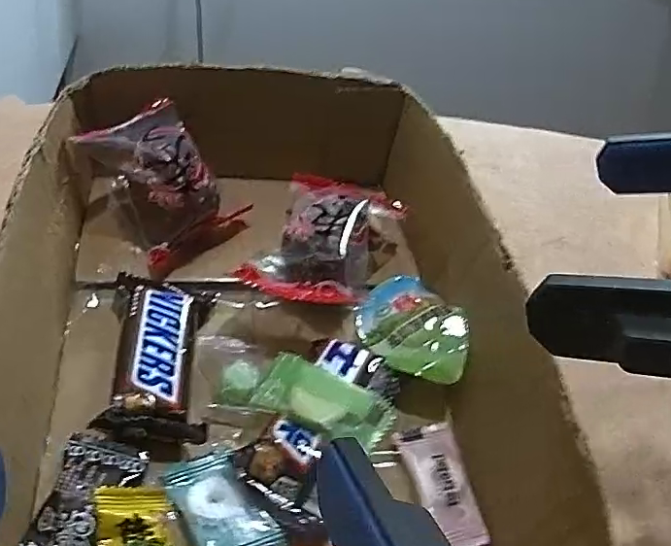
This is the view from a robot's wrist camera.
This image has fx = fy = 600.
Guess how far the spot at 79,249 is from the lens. 24.1 centimeters.
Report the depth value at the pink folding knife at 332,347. I can't answer that: there isn't a pink folding knife in the photo.
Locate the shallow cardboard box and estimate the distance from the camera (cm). 483,221, 22.4 centimeters
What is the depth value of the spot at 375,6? 72.4 centimeters.
